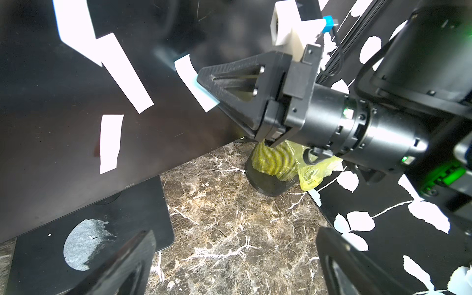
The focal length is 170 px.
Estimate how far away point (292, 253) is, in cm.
51.0
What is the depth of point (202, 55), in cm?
20.2
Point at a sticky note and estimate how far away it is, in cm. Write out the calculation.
Pixel: (190, 81)
Opposite edges: (180, 58), (211, 108)
Size in the image = √((211 - 180)² + (108 - 58)²) = 59 px
Real size ≈ 6.7 cm
Depth = focal length × real size / size in the image = 170 × 6.7 / 59 = 19.3 cm
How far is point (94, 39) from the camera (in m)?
0.128
